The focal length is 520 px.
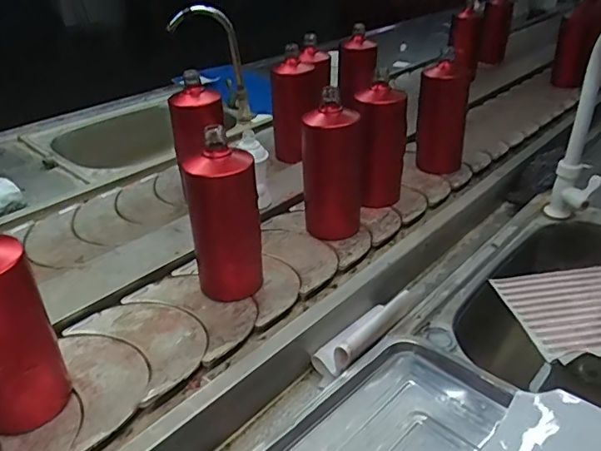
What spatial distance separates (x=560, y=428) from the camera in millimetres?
474

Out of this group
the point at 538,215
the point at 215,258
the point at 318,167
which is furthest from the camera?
the point at 538,215

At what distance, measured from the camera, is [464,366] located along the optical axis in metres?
0.55

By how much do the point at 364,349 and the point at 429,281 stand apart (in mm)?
212

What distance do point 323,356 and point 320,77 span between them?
63.8cm

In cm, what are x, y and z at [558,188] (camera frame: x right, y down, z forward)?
(41.9, -6.0, 84.2)

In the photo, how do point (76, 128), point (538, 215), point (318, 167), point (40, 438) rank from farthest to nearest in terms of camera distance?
point (76, 128) → point (538, 215) → point (318, 167) → point (40, 438)

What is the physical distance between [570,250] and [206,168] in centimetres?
63.9

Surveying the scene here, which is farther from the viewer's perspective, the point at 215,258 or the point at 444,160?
the point at 444,160

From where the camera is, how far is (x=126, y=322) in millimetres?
625

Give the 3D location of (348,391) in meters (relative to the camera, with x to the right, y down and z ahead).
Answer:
(0.050, 0.175, 0.547)

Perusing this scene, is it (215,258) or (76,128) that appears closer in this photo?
(215,258)

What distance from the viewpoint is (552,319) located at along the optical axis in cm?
64.8

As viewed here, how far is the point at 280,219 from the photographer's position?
0.83 metres

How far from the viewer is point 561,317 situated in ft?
2.13

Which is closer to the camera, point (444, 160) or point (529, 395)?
point (529, 395)

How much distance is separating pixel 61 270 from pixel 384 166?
0.51m

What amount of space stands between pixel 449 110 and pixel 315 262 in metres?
0.39

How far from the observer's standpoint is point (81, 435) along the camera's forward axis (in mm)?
476

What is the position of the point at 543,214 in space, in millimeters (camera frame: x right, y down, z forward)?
(411, -19, 879)

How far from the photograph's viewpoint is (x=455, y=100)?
88.4 centimetres

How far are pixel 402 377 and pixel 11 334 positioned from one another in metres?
0.39

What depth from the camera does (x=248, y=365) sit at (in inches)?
21.25
